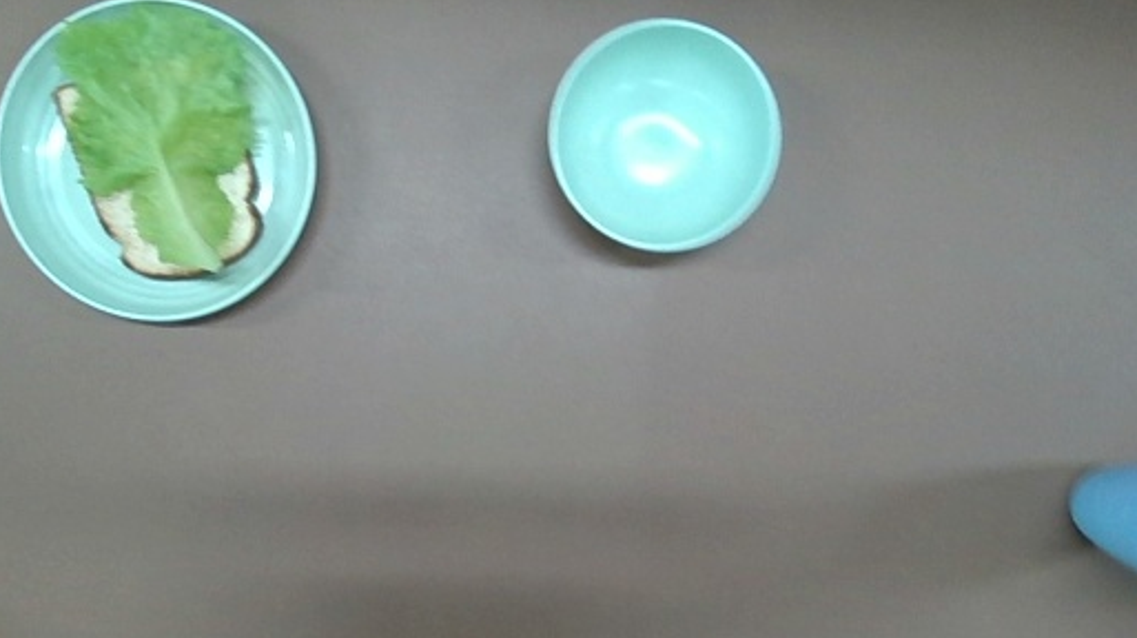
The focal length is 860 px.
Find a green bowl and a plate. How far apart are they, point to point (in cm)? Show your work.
Green bowl: pixel (666, 114), depth ≈ 54.1 cm
Plate: pixel (45, 200), depth ≈ 54.4 cm
Offset in the image plane ≈ 39.8 cm
Depth offset = 54.4 - 54.1 = 0.3 cm
Straight-line distance = √(offset in the image plane² + depth offset²) = √(39.8² + 0.3²) = 39.8 cm
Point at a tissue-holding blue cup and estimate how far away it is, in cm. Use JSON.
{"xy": [1133, 510], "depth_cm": 51.5}
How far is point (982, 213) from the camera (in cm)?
56.1
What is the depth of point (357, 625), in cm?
58.3
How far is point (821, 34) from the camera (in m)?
0.55
